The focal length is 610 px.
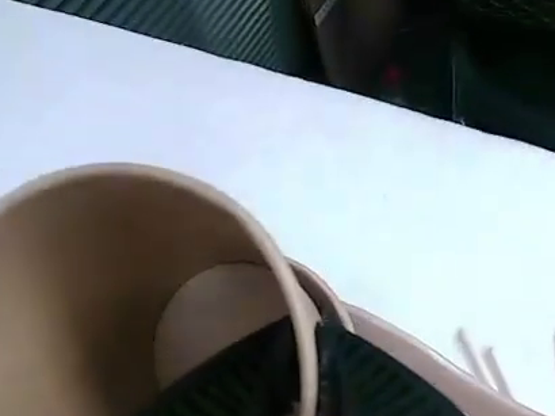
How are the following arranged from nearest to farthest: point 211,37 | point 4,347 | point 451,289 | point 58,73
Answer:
1. point 4,347
2. point 451,289
3. point 58,73
4. point 211,37

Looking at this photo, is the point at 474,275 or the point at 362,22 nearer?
the point at 474,275

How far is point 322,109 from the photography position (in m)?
0.458

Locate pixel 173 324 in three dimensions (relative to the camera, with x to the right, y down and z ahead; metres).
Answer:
(-0.033, 0.037, 0.196)

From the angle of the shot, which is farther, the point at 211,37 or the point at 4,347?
the point at 211,37

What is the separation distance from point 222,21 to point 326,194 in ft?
2.272

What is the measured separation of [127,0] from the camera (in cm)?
87.2

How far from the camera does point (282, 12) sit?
112.9cm

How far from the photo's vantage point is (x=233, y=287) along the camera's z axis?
0.192 metres

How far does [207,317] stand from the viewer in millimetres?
194

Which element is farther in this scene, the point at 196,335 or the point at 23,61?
the point at 23,61

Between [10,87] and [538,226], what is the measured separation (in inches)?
16.26

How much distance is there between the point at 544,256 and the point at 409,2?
3.409 ft

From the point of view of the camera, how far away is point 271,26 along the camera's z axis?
3.674ft

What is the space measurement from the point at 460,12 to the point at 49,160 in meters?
0.462

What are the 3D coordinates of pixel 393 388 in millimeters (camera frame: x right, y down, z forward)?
(20, 32, 105)

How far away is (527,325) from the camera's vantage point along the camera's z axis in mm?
341

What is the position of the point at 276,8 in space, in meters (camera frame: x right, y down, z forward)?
(0.000, -0.355, 1.115)

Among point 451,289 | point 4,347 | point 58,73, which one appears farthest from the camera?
point 58,73

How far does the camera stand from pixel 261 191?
42.3cm

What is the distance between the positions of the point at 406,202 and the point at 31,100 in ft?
0.992

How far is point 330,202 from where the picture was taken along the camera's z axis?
16.14 inches

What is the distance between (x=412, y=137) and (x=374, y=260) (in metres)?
0.105
